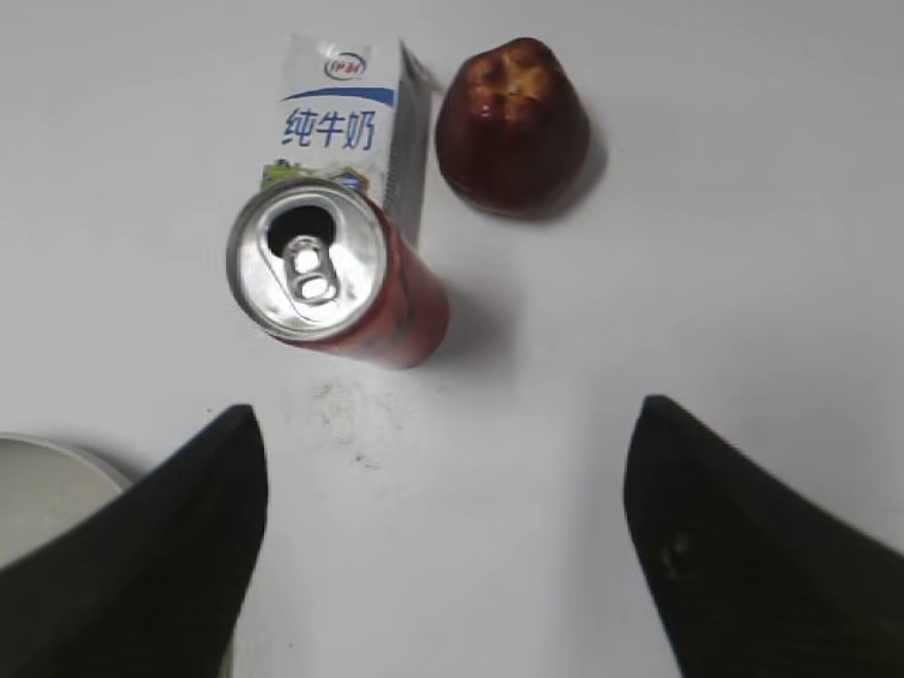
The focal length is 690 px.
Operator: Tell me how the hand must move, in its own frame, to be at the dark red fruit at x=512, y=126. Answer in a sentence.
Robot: The gripper should go 3.0 cm to the right, 2.5 cm up and 19.1 cm forward.
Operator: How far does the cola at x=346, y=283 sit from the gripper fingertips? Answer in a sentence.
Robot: The gap from the gripper tips to the cola at x=346, y=283 is around 10.7 cm.
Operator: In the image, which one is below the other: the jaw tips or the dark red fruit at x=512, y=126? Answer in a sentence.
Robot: The jaw tips appear below the dark red fruit at x=512, y=126 in the image.
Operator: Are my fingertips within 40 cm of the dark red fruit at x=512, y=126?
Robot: Yes.
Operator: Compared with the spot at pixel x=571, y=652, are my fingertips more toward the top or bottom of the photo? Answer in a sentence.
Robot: The fingertips are closer to the top edge than the spot at pixel x=571, y=652.
